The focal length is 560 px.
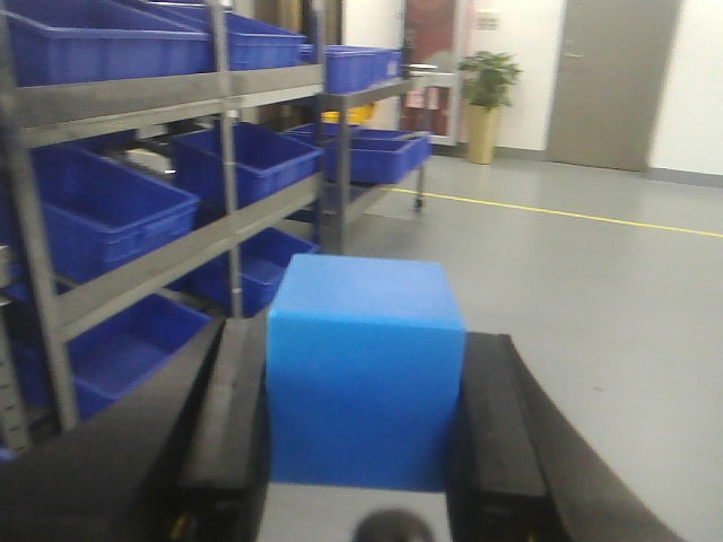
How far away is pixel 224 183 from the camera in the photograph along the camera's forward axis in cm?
175.8

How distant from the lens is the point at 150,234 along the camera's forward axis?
4.549ft

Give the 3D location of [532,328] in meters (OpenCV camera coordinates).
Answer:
(0.770, 0.342, 2.337)

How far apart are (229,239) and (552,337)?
4.441ft

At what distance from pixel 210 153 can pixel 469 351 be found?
69.15 inches

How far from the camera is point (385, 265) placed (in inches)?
4.59

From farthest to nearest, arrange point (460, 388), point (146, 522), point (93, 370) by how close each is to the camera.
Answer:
point (93, 370) > point (460, 388) > point (146, 522)

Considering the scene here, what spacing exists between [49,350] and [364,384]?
3.824 ft

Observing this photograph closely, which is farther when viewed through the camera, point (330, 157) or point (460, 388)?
point (330, 157)

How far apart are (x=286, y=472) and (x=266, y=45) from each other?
182.3 centimetres

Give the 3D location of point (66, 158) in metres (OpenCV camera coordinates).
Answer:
(-0.799, -0.248, 1.624)

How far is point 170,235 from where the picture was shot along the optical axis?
146.1 cm

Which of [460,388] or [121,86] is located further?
[121,86]

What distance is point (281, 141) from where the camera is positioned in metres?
2.334

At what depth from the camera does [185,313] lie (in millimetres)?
1669

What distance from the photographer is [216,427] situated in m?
0.085

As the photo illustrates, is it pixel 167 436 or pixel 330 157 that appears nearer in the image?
pixel 167 436

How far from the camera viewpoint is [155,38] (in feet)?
4.443

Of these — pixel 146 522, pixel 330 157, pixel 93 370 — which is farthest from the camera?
pixel 330 157

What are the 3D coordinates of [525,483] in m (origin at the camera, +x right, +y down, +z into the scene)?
(0.023, 0.031, 0.074)

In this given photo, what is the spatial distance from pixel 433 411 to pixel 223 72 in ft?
5.300

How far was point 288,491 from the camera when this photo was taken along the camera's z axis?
4.946ft

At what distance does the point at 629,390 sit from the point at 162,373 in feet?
7.027
